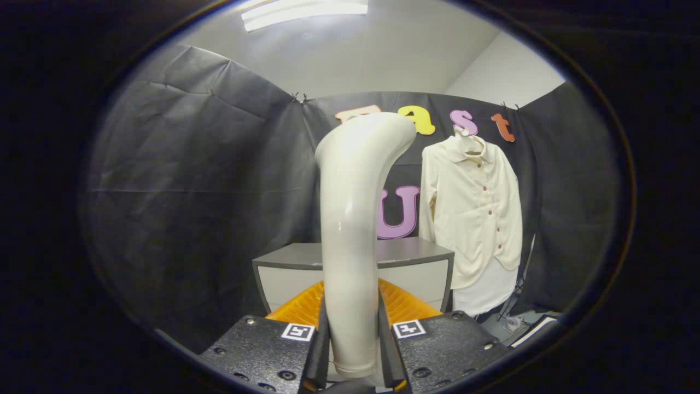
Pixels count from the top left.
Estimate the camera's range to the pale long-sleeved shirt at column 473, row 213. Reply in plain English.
It's 20.1 inches away.

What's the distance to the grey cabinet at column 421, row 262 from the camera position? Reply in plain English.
14.6 inches.

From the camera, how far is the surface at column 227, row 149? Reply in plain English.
That's 18.4 inches.

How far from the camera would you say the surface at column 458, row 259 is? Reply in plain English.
That's 18.8 inches.

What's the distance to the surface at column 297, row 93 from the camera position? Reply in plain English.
The camera is 36.9 inches from the surface at column 297, row 93.

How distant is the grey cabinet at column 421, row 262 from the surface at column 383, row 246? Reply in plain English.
Roughly 6.9 inches.

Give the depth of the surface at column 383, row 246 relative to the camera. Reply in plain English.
The depth is 21.0 inches.

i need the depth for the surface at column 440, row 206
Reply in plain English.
About 20.8 inches from the camera.

